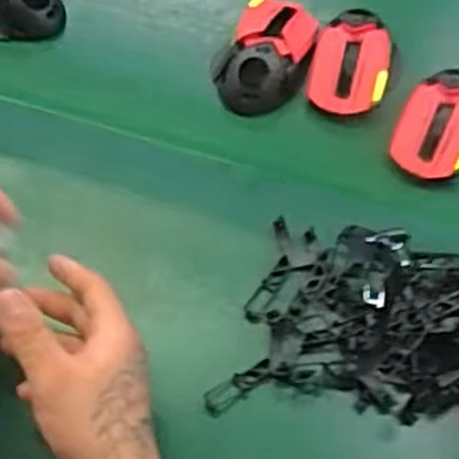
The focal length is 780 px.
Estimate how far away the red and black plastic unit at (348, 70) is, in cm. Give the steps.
Opposite edges: (348, 10), (348, 118)
Real size ≈ 9.3 cm
Size in the image = 118 − 10 = 108 px
Depth = focal length × real size / size in the image = 780 × 9.3 / 108 = 67.2 cm
